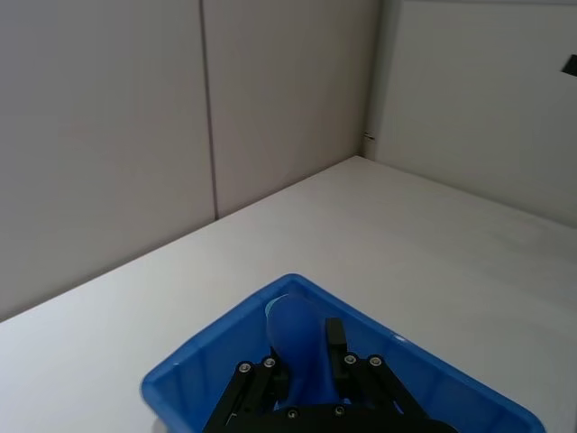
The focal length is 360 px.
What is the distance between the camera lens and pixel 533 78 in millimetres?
590

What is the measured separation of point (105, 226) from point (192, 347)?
9.27 inches

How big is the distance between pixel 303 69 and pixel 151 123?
0.955 feet

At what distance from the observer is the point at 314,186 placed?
70.4 cm

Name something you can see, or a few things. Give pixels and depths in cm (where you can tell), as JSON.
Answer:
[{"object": "blue doll", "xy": [295, 334]}, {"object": "box", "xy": [208, 347], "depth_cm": 28.5}]

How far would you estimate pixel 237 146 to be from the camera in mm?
559

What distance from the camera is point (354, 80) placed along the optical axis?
2.417 feet

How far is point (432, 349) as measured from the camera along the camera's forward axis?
0.39 meters

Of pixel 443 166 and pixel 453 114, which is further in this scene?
pixel 443 166

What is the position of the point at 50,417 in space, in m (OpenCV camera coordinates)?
(-0.202, 0.174, 0.297)

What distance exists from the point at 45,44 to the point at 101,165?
0.13 meters

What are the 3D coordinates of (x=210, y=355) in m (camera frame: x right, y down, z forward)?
(-0.065, 0.118, 0.289)

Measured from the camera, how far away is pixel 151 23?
0.39 m

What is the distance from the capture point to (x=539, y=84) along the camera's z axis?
0.59 metres

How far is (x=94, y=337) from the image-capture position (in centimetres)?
36.7

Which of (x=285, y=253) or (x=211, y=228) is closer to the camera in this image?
(x=285, y=253)

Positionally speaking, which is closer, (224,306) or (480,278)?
(224,306)

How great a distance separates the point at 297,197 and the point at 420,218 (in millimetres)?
224
